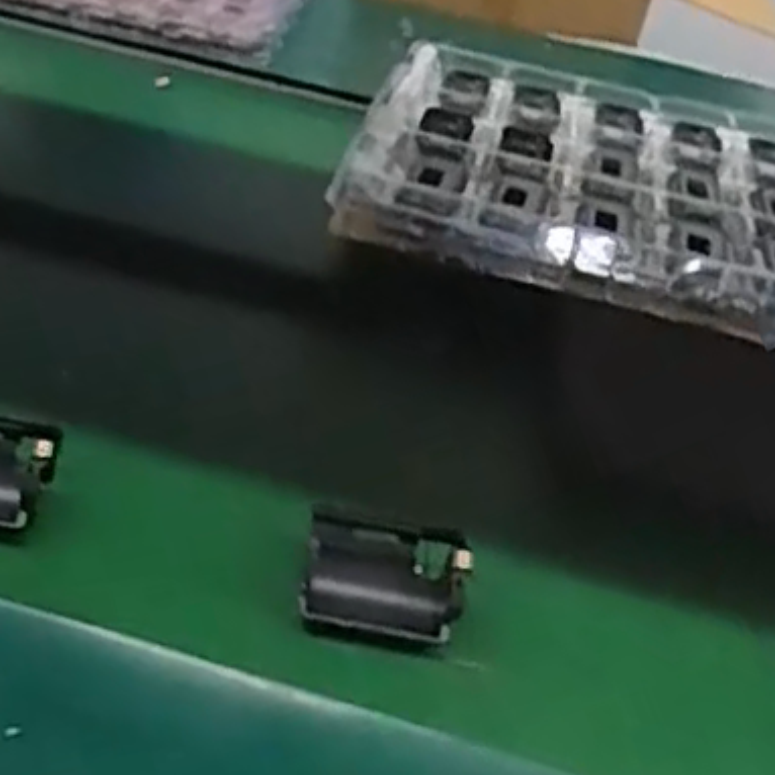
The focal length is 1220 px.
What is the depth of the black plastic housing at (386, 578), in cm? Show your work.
Edge pixels: (303, 567), (465, 594)
Actual size ≈ 7.3 cm
Size in the image = √((465 − 303)² + (594 − 567)²) = 164 px
Depth = focal length × actual size / size in the image = 1220 × 7.3 / 164 = 54.3 cm
